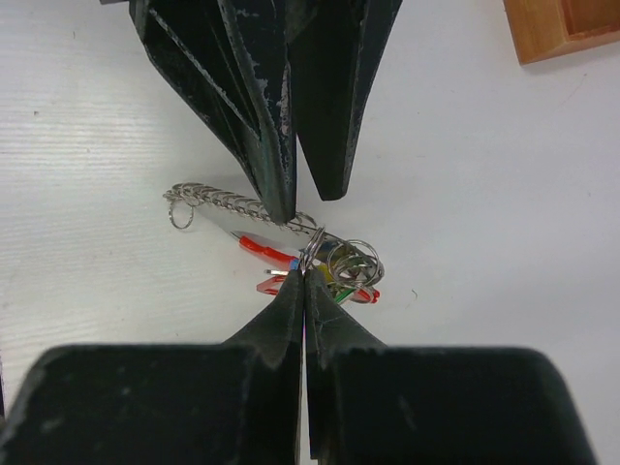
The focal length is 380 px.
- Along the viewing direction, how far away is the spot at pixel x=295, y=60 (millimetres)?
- 134 millimetres.
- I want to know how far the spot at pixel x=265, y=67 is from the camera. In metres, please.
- 0.095 metres.
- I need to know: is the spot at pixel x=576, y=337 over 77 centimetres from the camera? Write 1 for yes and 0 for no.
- 0
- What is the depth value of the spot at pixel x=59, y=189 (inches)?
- 9.6 inches.
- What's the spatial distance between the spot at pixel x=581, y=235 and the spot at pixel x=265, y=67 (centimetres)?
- 43.9 centimetres.
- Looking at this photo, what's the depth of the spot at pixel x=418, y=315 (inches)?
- 13.2 inches.
